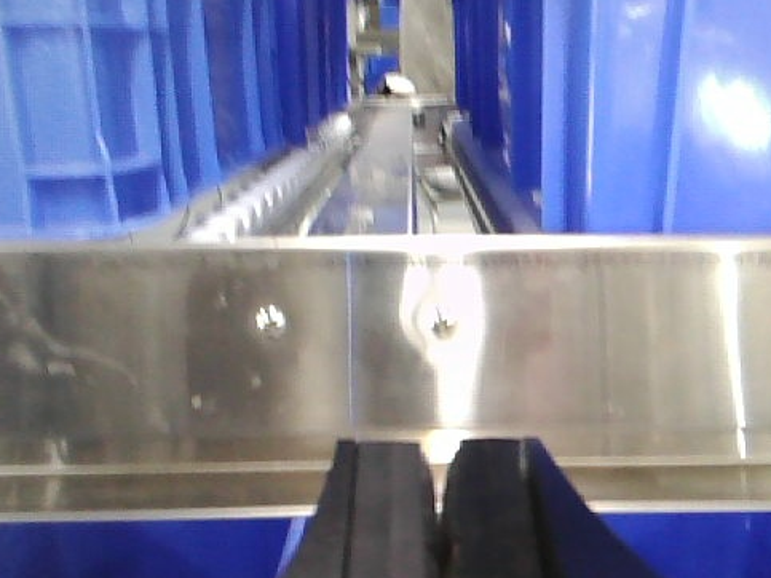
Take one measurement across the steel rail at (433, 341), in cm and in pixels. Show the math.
Physical span ≈ 7.2 cm
Edges: (432, 236), (435, 463)
Span in the image = sqrt((435 - 432)^2 + (463 - 236)^2) = 227 px
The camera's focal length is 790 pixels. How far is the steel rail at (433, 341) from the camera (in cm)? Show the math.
Depth = focal length * physical span / span in the image = 790 * 7.2 / 227 = 25.1 cm
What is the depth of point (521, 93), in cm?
36.2
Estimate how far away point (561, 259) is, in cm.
25.5
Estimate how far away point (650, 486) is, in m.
0.266
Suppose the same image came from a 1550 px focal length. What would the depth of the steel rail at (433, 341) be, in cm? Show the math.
Depth = focal length * physical span / span in the image = 1550 * 7.2 / 227 = 49.2 cm
